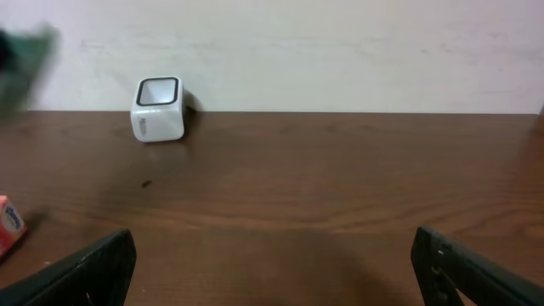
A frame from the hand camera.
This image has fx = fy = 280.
Prompt: quick check: the red package left or right of the tool tip
Response: Left.

Prompt: fingertips to the red package, forward component along the gripper's pointing direction only, in metres?
Response: Approx. 0.168 m.

